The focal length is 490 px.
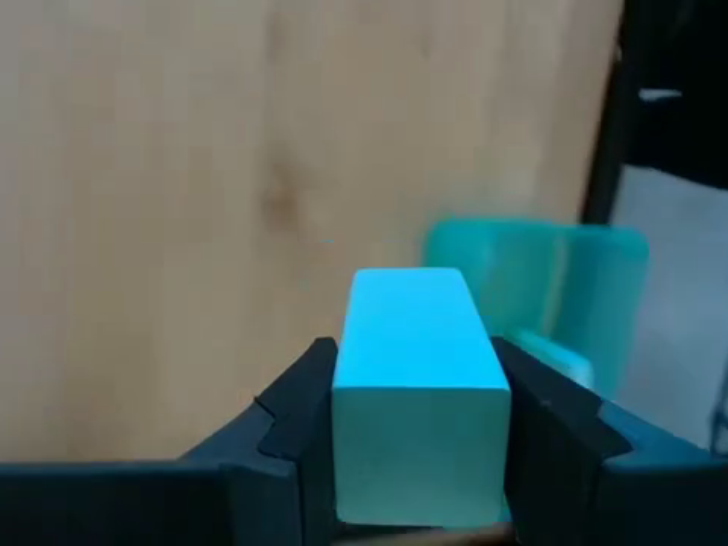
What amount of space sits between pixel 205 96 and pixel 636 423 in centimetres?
23.4

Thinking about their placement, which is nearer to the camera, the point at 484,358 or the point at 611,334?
the point at 484,358

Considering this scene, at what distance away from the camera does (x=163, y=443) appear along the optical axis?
0.861ft

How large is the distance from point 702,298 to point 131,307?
131.6cm

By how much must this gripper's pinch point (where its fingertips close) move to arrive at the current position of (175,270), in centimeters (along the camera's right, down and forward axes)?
(-10.6, -2.1, 14.0)

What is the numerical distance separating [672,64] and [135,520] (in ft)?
1.337

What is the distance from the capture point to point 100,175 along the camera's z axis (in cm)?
22.9

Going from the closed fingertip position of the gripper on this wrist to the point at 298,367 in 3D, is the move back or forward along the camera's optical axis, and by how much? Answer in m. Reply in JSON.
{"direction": "back", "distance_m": 0.021}

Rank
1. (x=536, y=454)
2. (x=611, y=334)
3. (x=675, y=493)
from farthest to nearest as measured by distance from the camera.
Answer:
1. (x=611, y=334)
2. (x=536, y=454)
3. (x=675, y=493)

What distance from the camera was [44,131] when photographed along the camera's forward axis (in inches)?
8.56

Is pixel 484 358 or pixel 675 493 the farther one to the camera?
pixel 484 358

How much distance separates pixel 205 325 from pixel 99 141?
0.336 feet

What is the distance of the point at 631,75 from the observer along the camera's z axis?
0.340 m

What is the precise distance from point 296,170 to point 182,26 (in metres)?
0.086

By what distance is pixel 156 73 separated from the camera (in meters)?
0.231

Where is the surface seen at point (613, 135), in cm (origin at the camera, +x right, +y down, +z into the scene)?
(17.5, -9.6, 34.5)

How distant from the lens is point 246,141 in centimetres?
25.2

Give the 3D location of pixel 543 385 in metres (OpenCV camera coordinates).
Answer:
(0.029, 0.019, 0.080)

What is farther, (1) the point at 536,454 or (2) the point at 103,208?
(2) the point at 103,208

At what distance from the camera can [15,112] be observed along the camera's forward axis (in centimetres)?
21.2

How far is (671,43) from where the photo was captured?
1.084ft

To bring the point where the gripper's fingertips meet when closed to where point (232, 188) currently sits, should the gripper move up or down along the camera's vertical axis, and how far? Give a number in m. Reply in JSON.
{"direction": "up", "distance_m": 0.064}

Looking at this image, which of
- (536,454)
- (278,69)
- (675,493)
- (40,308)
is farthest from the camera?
(278,69)

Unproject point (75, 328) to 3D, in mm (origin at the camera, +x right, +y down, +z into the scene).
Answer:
(-140, 27, 235)

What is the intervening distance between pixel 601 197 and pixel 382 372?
32.4cm

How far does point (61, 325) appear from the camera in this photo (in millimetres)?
233

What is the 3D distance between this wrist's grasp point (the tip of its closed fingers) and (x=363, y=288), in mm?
22
